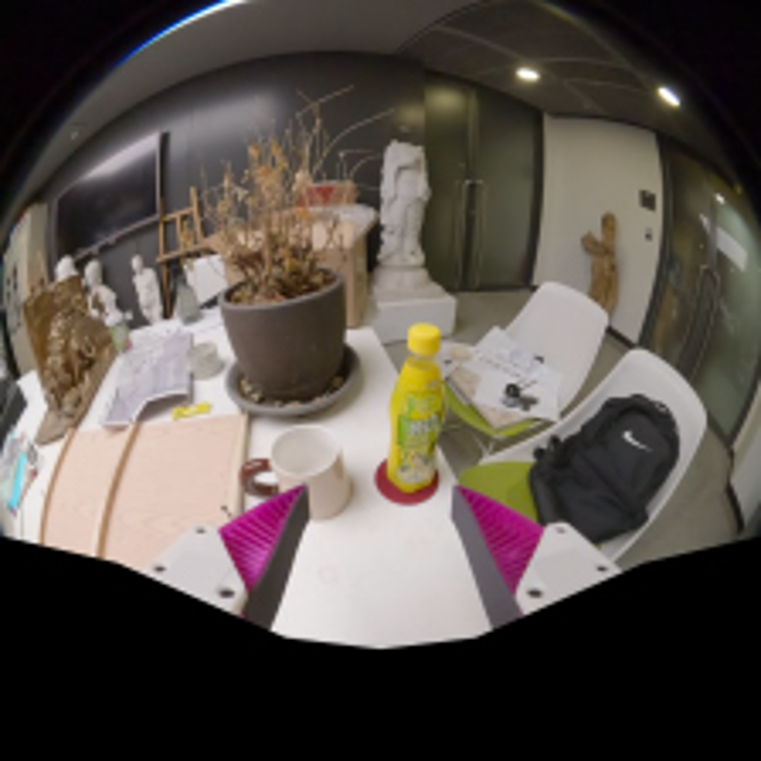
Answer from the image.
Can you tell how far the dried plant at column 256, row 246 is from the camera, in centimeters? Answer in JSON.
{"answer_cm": 42}
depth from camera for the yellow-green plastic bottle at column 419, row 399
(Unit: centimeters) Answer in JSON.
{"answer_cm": 29}
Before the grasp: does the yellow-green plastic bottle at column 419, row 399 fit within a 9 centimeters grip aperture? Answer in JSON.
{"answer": true}
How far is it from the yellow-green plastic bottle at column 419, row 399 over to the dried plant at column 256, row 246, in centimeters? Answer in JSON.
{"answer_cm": 36}
